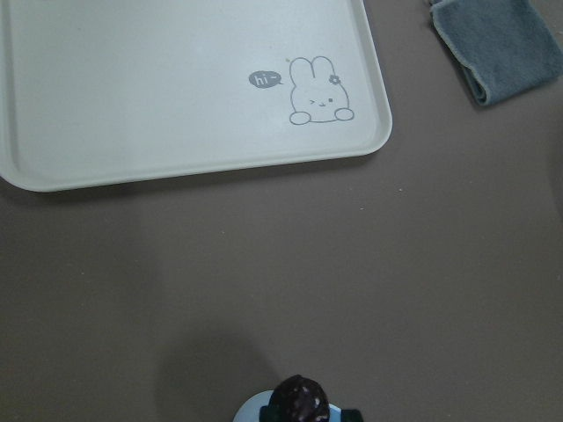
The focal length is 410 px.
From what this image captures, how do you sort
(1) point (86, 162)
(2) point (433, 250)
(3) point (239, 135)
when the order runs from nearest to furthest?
1. (1) point (86, 162)
2. (3) point (239, 135)
3. (2) point (433, 250)

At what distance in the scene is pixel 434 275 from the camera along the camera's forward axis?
34.7cm

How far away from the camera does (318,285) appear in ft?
1.05

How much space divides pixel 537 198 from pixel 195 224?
1.059 feet

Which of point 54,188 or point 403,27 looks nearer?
point 54,188

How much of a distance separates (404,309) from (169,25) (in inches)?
11.87

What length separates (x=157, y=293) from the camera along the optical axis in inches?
11.40

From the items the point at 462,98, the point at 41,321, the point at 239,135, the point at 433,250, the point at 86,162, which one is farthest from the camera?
the point at 462,98

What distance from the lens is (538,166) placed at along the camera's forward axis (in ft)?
1.32

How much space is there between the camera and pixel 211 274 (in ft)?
0.99

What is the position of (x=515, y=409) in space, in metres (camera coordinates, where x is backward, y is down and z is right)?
(-0.337, 0.162, 0.193)

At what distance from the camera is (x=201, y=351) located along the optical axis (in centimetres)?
28.8

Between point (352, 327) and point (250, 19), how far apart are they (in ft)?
0.90

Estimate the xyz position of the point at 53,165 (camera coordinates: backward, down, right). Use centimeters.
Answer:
(-29.0, -3.4, -16.2)

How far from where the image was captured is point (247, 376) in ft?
0.96

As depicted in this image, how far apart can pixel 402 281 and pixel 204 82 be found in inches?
9.07

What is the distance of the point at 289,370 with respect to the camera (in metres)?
0.30

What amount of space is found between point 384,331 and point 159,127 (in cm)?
23.8

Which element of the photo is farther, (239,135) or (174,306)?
(239,135)

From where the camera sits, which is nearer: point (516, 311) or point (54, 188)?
point (54, 188)

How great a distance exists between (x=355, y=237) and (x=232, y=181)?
4.34 inches

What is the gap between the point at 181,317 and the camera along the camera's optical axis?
0.29 metres

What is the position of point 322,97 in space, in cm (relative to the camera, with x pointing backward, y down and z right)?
(-35.7, -10.1, 3.5)
